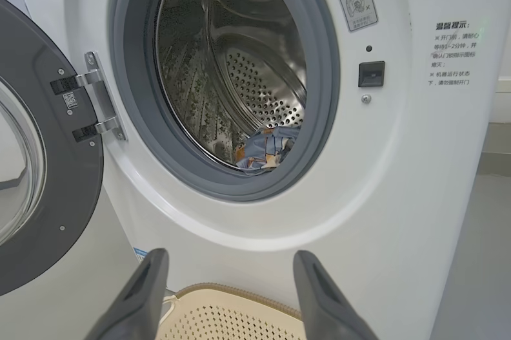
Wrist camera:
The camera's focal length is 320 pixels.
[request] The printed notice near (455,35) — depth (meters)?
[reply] It's roughly 0.221 meters from the lens.
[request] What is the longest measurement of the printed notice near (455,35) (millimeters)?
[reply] Approximately 45 millimeters.
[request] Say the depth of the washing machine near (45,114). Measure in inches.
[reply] Close to 16.8 inches.
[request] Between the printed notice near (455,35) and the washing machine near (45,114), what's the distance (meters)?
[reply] Looks like 0.462 meters.
